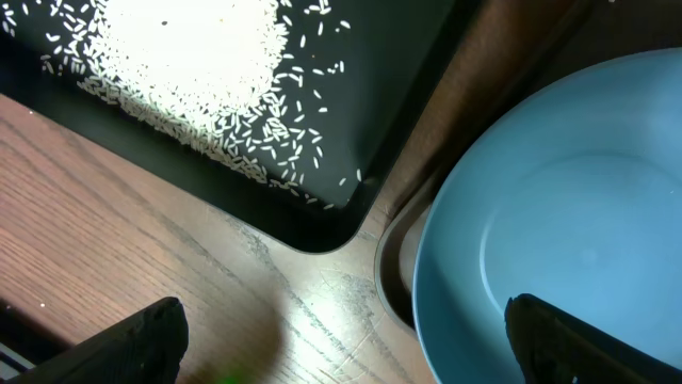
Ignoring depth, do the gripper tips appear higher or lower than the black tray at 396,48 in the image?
Lower
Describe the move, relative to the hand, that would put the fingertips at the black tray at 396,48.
Right: 2.9 centimetres / up: 6.0 centimetres / forward: 12.9 centimetres
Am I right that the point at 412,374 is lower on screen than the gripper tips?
Yes
